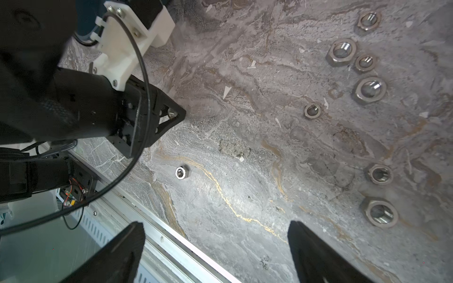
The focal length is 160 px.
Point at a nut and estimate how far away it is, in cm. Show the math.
Position in the image: (378, 209)
Edges: (371, 223), (387, 201)
Size in pixels = √((387 − 371)² + (223 − 201)²) = 27 px
Real size ≈ 2.6 cm
Depth = focal length × real size / size in pixels = 160 × 2.6 / 27 = 15.4 cm
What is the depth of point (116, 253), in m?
0.071
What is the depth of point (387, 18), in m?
0.164
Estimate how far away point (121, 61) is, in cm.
14.9
